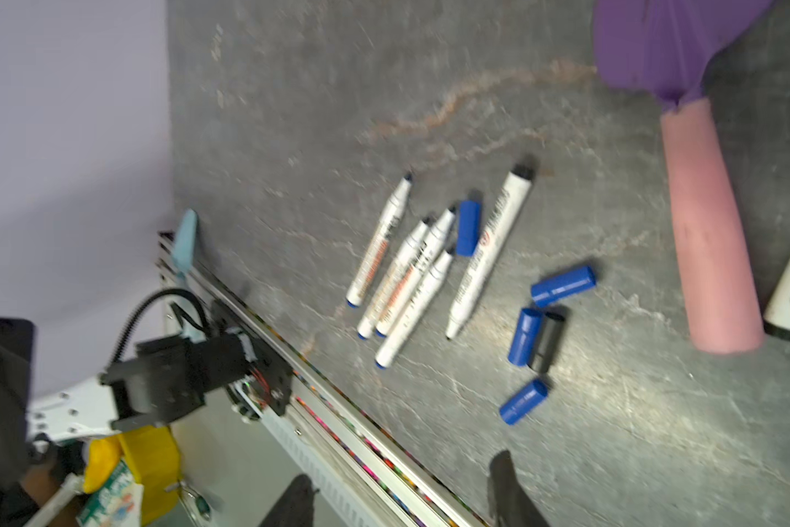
Suppose someone at the camera is told the pink handle at (722, 305) is rightward of the blue cap at (468, 207). Were they told the truth?
a) no
b) yes
b
If the gripper were lined up over the pink handle at (722, 305) but meant to reach the blue cap at (468, 207), which way should it shift in the image, right or left?
a) left
b) right
a
Taking image rows numbered from the top, is the row of the pink handle at (722, 305) minus the row of the purple trowel at (674, 14) positive or negative?
a) positive
b) negative
a
Someone says the blue cap at (468, 207) is farther from the camera than the pink handle at (722, 305). Are they right?
a) yes
b) no
a
